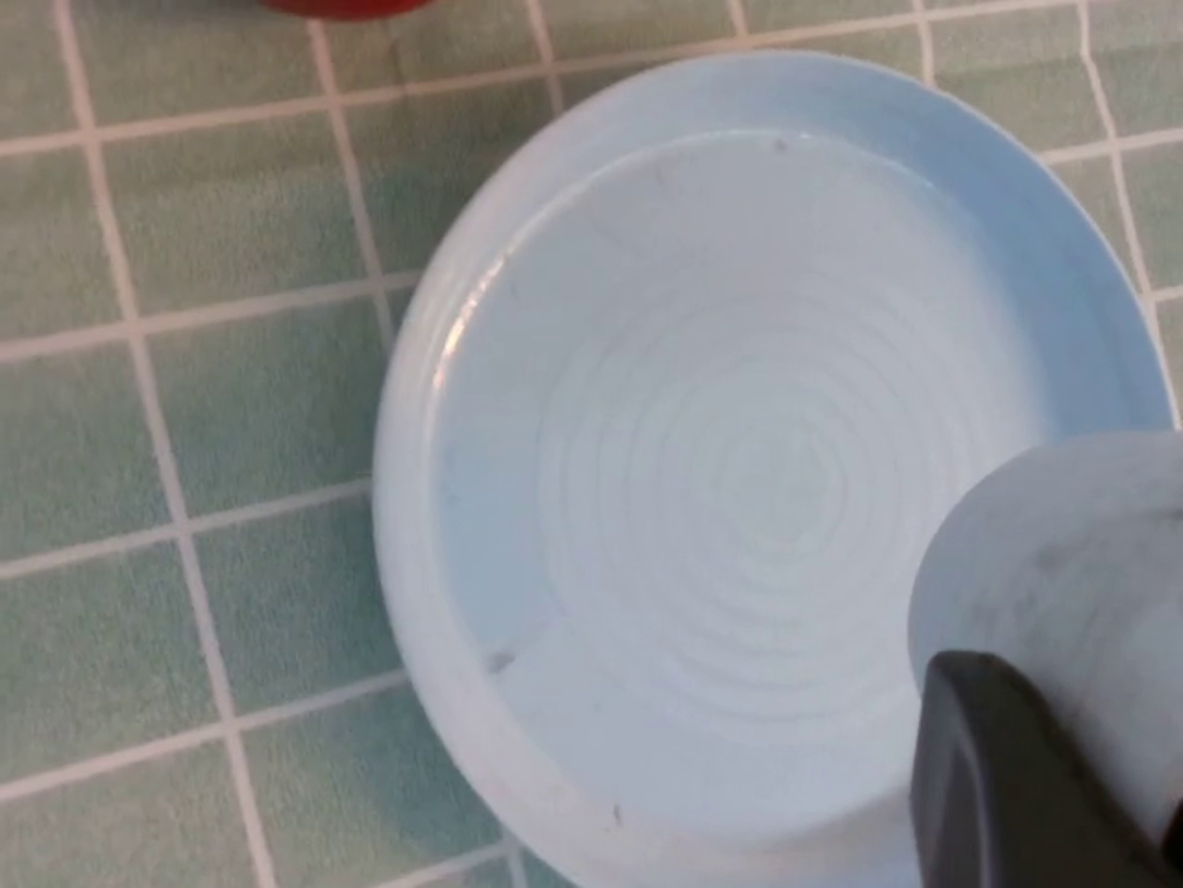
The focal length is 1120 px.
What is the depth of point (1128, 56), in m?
0.332
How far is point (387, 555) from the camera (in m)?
0.244
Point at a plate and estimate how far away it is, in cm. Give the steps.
Position in the image: (740, 463)
Edges: (524, 842), (938, 95)
Apparent size = sqrt((938 - 524)^2 + (842 - 95)^2) = 854 px
Physical size ≈ 21.0 cm
Depth = focal length * physical size / apparent size = 1120 * 21.0 / 854 = 27.5 cm
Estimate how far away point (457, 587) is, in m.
0.250
